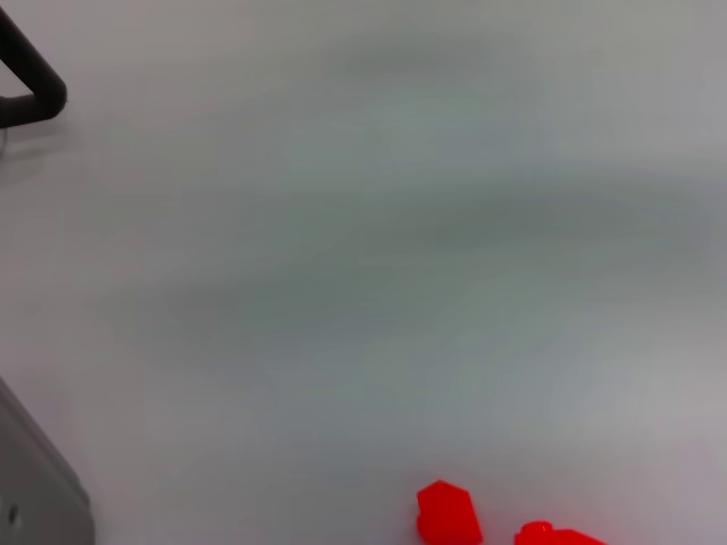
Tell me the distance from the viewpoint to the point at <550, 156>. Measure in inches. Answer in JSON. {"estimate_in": 12.3}
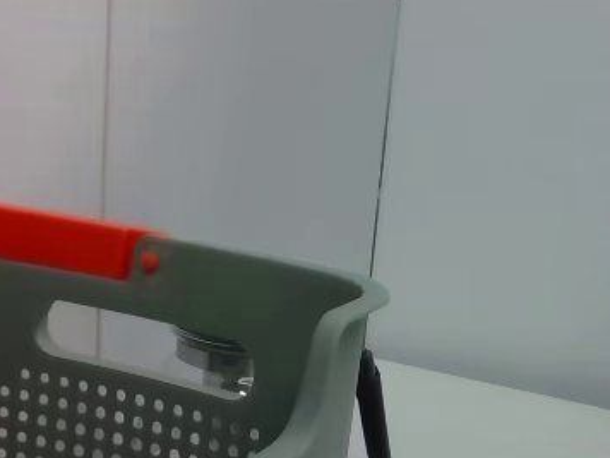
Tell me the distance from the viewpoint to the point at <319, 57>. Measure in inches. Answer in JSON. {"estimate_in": 33.5}
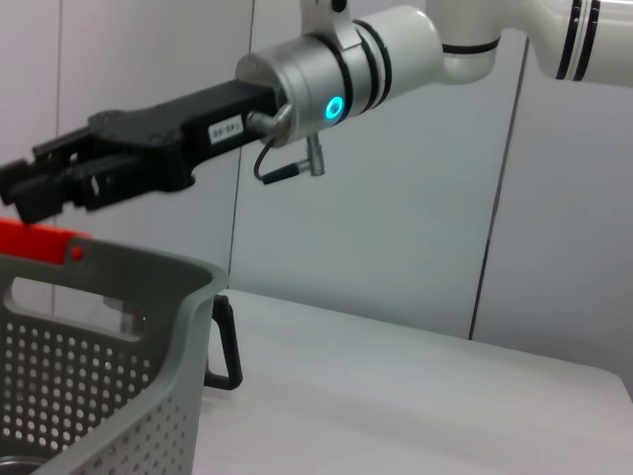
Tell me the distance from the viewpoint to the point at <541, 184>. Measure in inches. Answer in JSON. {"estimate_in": 33.7}
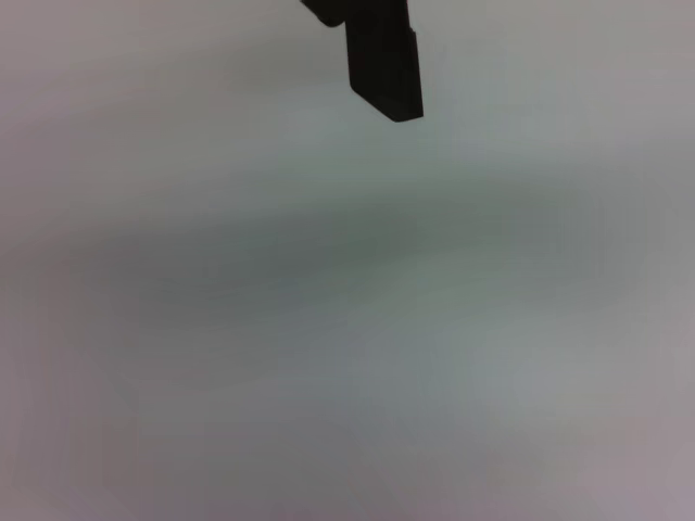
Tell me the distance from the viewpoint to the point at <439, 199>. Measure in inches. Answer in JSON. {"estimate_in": 10.9}
